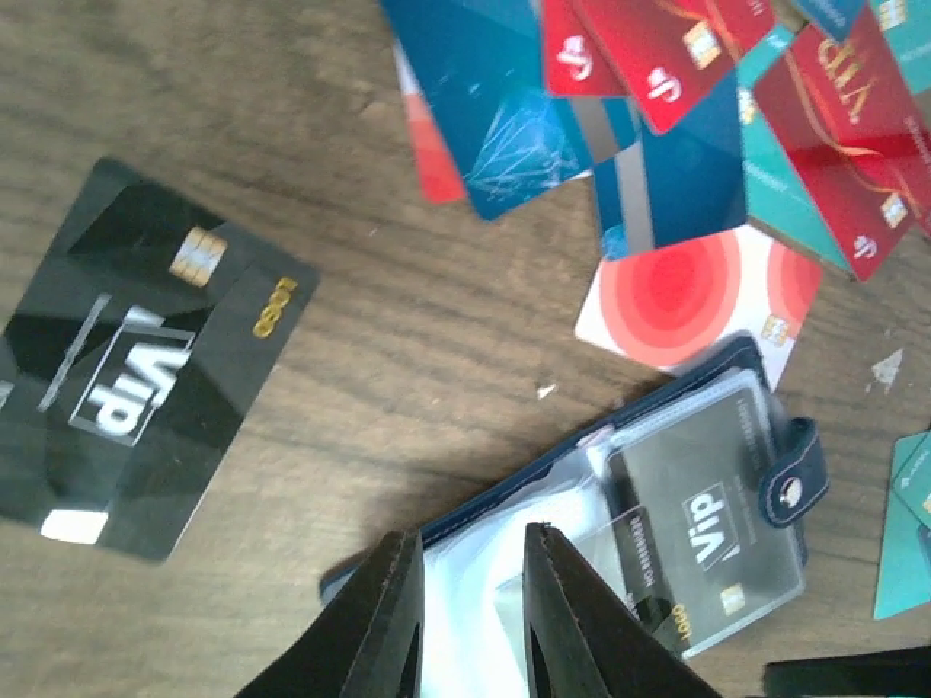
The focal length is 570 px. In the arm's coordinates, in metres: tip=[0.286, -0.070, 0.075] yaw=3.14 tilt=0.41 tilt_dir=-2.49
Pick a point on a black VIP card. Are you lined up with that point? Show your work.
Black VIP card: at (153, 320)
Going straight down, the gripper lands at: (394, 436)
Gap right in the picture ≈ -0.057 m
Gap up in the picture ≈ 0.036 m
Picture right, in the arm's axes = (cos(yaw), sin(yaw)) = (cos(3.14), sin(3.14)) = (-1.000, 0.002)
Picture up, in the arm's axes = (-sin(yaw), cos(yaw)) = (-0.002, -1.000)
Move = gap right * picture right + gap up * picture up = -0.057 * (-1.000, 0.002) + 0.036 * (-0.002, -1.000) = (0.057, -0.036) m
New position = tip + move = (0.286, -0.070) + (0.057, -0.036) = (0.343, -0.106) m
Length of the move = sqrt(0.057^2 + (-0.036)^2) = 0.067 m
Lined up (within 0.02 m)? 0.067 >= 0.02, so no
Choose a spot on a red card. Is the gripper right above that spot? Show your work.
Red card: at (841, 112)
Going straight down, the gripper lands at: (394, 436)
Gap right in the picture ≈ 0.153 m
Gap up in the picture ≈ 0.094 m
Picture right, in the arm's axes = (cos(yaw), sin(yaw)) = (cos(3.14), sin(3.14)) = (-1.000, 0.002)
Picture up, in the arm's axes = (-sin(yaw), cos(yaw)) = (-0.002, -1.000)
Move = gap right * picture right + gap up * picture up = 0.153 * (-1.000, 0.002) + 0.094 * (-0.002, -1.000) = (-0.153, -0.094) m
New position = tip + move = (0.286, -0.070) + (-0.153, -0.094) = (0.133, -0.164) m
Length of the move = sqrt((-0.153)^2 + (-0.094)^2) = 0.180 m
Lined up (within 0.02 m)? 0.180 >= 0.02, so no
